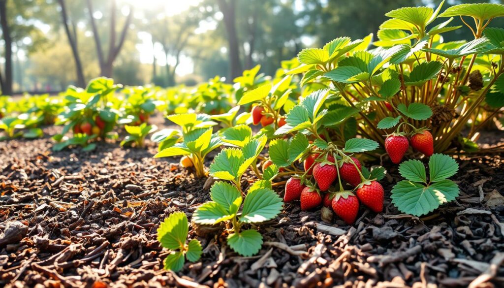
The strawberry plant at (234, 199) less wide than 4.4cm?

No.

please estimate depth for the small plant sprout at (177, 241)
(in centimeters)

42.2cm.

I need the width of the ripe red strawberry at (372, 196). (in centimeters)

2.6cm.

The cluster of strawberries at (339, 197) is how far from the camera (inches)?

17.7in.

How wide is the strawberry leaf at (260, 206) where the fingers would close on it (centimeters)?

3.4cm.

